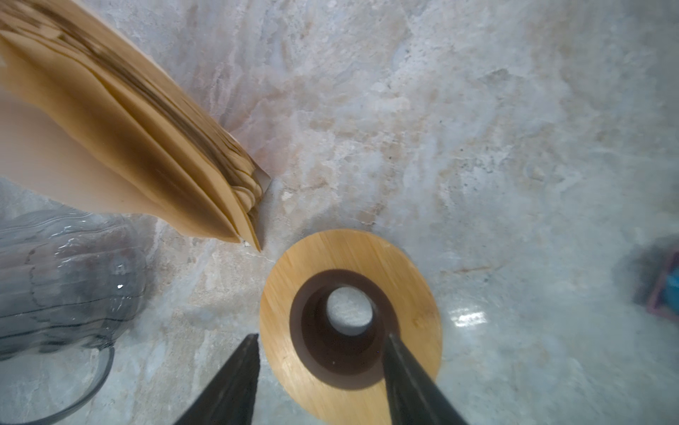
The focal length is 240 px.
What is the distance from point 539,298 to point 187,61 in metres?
0.279

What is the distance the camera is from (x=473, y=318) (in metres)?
0.134

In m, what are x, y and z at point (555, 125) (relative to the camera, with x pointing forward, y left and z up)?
(0.126, -0.124, 0.043)

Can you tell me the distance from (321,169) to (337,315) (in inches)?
3.58

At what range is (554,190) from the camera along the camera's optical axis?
126 millimetres

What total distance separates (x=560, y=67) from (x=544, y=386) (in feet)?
0.516

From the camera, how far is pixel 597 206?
0.397 feet

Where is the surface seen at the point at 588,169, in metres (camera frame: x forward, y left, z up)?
(0.122, -0.137, 0.020)

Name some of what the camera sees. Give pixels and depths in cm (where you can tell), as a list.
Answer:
- orange pack (121, 140): 11.4 cm
- wooden ring (415, 280)

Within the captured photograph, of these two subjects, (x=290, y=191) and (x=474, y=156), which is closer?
(x=474, y=156)

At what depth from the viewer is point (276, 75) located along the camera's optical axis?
0.556ft

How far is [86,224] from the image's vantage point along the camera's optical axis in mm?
173

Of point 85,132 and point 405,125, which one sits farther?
point 405,125

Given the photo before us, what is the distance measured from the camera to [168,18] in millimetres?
195

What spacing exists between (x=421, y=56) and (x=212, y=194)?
148 mm

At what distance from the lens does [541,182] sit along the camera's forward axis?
127 mm

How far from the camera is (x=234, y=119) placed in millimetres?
178

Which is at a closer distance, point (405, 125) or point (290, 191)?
point (405, 125)
